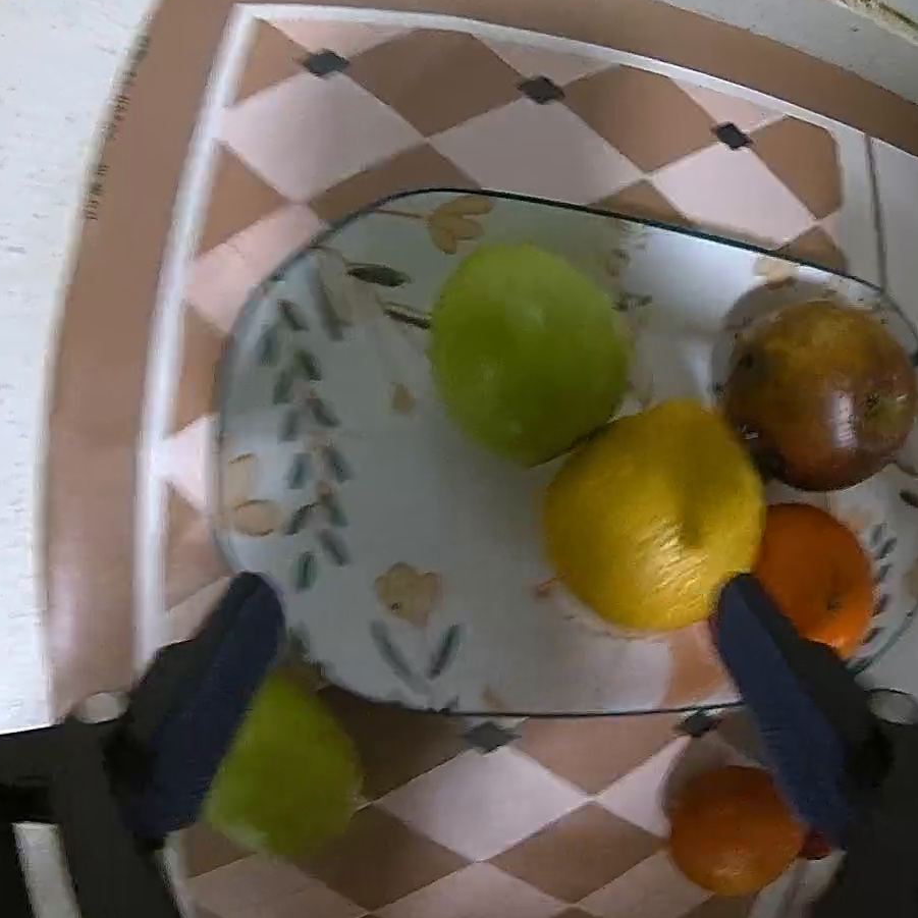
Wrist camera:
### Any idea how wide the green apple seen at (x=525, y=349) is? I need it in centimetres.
I'd estimate 5.7 centimetres.

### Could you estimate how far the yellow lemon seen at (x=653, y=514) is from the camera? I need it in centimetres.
Maybe 14.7 centimetres.

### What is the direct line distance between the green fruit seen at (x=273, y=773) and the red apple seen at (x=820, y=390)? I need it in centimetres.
Somewhere around 18.9 centimetres.

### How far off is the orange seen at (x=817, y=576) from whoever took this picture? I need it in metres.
The depth is 0.165 metres.

